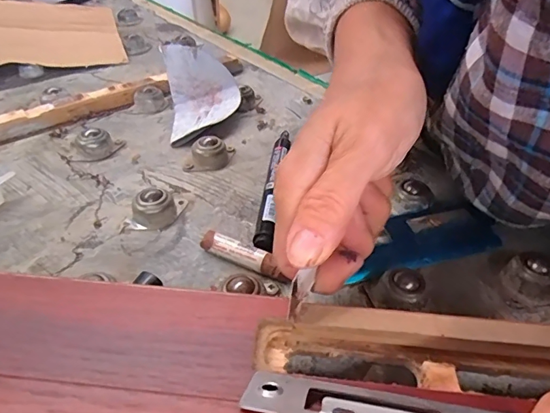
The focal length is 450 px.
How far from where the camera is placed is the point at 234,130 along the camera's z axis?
390 millimetres

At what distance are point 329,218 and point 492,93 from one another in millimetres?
78

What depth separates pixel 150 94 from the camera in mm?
411

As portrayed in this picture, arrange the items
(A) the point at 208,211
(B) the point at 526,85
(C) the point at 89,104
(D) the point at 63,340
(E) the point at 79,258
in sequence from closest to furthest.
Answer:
(B) the point at 526,85 → (D) the point at 63,340 → (E) the point at 79,258 → (A) the point at 208,211 → (C) the point at 89,104

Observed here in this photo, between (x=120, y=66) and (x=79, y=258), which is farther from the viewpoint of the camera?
(x=120, y=66)

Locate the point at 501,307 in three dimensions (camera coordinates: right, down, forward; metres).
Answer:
(0.123, 0.055, 0.244)

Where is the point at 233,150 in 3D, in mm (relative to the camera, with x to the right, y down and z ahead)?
(-34, -46, 362)

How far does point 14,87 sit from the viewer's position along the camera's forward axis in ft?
1.51

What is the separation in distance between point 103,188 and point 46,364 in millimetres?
174

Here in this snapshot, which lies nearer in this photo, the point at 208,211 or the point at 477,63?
the point at 477,63

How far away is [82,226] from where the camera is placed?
291 mm

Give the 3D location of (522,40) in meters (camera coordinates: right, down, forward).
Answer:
(0.080, -0.054, 0.144)

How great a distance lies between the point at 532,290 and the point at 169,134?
0.950 ft

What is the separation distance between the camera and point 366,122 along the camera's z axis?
6.92 inches

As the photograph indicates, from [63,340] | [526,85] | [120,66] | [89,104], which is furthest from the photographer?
[120,66]

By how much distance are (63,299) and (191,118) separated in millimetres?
226

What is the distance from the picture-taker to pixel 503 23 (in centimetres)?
14.8

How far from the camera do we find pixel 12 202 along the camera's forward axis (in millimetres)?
309

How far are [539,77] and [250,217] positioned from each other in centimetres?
18.9

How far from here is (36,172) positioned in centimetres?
33.7

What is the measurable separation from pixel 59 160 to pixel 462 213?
0.991ft

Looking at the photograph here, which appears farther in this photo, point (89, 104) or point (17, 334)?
point (89, 104)

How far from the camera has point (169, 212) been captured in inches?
11.46
